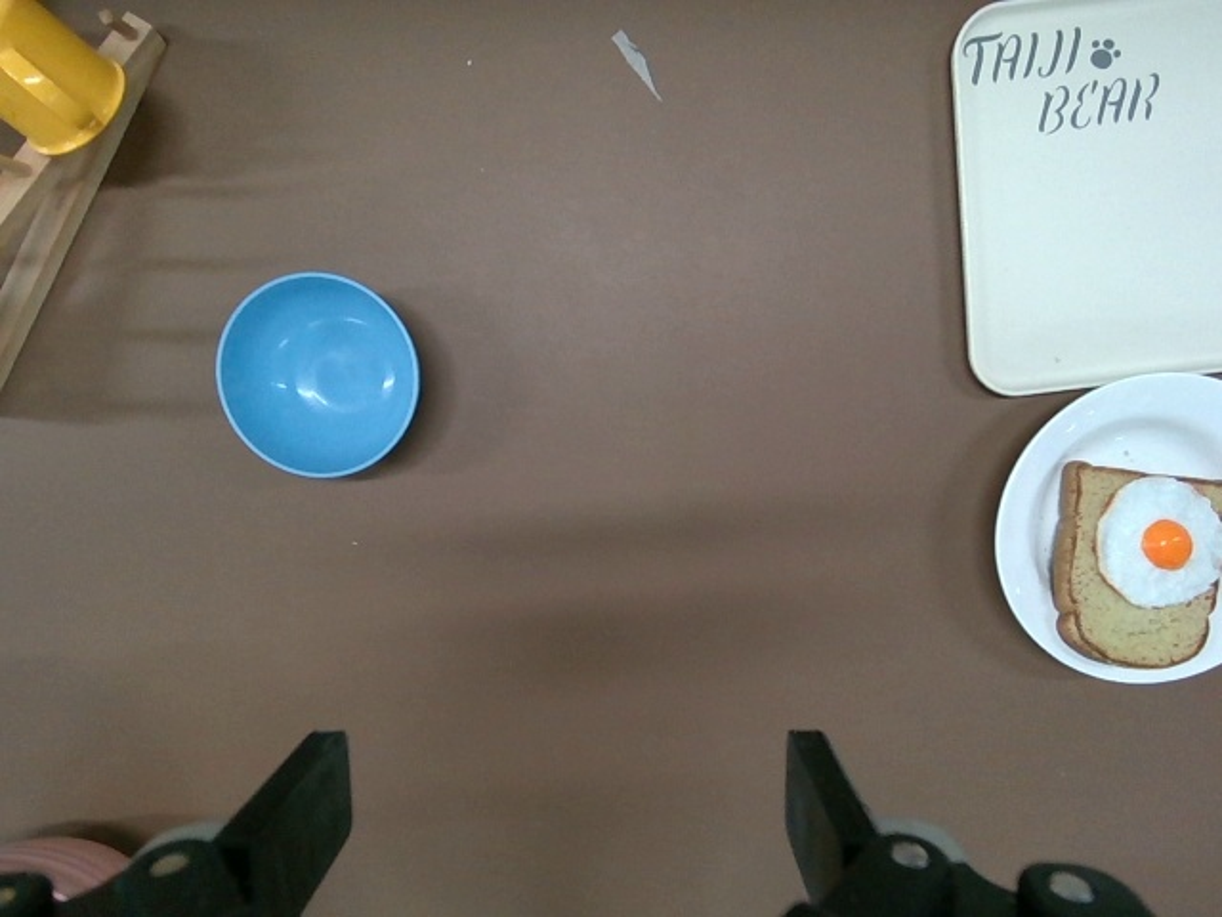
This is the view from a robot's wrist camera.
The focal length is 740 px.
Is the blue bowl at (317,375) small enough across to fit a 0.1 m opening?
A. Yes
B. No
B
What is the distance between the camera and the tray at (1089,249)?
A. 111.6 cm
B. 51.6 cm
B
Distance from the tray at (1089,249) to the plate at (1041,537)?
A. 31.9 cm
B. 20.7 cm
B
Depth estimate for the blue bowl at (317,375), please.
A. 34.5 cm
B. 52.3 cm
B
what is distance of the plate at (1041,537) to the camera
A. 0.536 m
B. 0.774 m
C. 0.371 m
A
